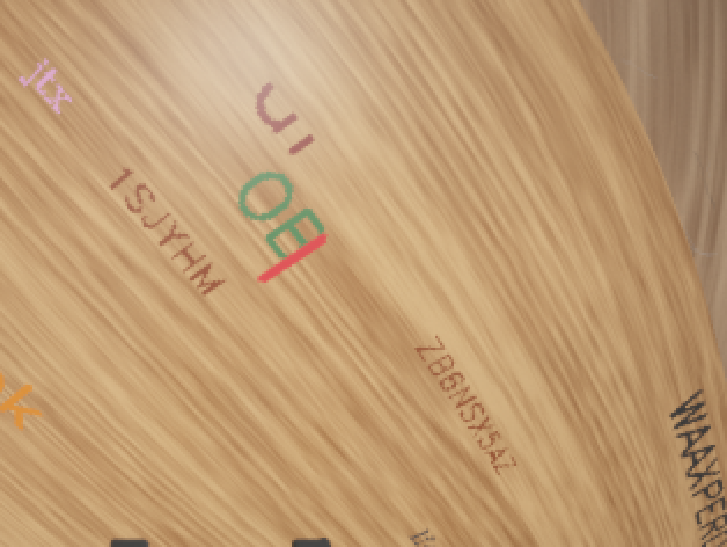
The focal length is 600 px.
Input: What depth does the camera see point [211, 300] at?
Output: 10.4 cm
Input: How far back from the lens is point [158, 265]?
Output: 10.1 cm
Input: Tell me how far into the scene point [436, 392] sits, measured from the camera.
Output: 11.5 cm
Input: How far off is point [702, 119] from whoever took this picture?
Output: 9.8 cm
Input: Checking: how far is point [100, 506] from my camera right now?
Output: 12.3 cm
Input: Report the depth value at point [239, 110].
Output: 9.2 cm
